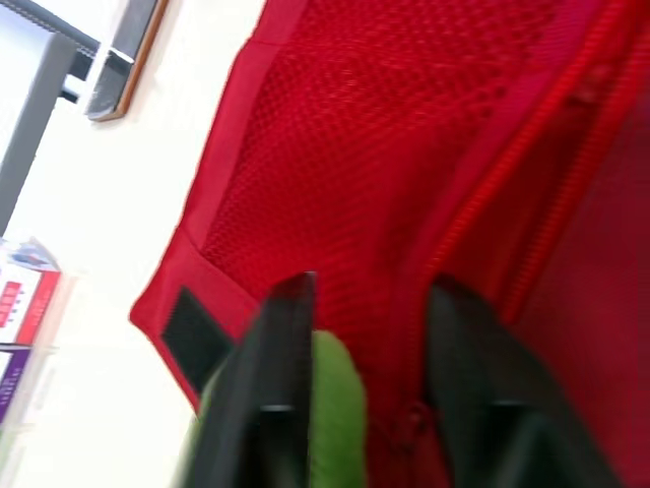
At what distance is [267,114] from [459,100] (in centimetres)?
7.9

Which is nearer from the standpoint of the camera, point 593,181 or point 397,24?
point 593,181

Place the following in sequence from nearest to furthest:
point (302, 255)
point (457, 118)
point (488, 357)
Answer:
point (488, 357) < point (457, 118) < point (302, 255)

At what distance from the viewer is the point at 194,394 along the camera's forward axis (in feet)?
0.477

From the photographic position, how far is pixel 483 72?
95 mm

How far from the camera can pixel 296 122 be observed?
0.140 metres

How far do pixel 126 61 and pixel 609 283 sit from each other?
0.351 m

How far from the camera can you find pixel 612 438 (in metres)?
0.075

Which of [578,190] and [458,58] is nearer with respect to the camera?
[578,190]

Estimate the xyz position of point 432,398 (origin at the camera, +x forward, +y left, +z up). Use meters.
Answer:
(0.077, -0.021, -0.030)

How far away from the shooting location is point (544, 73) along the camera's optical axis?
8.2 centimetres

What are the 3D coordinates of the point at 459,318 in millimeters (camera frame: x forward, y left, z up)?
(71, -24, -13)

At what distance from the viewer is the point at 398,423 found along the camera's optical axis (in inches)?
3.31

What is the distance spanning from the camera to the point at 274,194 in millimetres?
141

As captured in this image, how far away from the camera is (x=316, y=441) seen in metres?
0.073

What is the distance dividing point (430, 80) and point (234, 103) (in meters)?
0.091

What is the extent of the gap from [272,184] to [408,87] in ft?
0.188

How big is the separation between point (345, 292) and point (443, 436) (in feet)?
0.145

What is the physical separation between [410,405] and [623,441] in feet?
0.130

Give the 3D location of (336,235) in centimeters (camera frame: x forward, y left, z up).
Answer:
(11.8, -0.3, 0.3)

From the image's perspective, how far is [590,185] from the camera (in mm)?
78

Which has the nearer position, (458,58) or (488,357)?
(488,357)

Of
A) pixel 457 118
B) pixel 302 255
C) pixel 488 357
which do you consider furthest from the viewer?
pixel 302 255
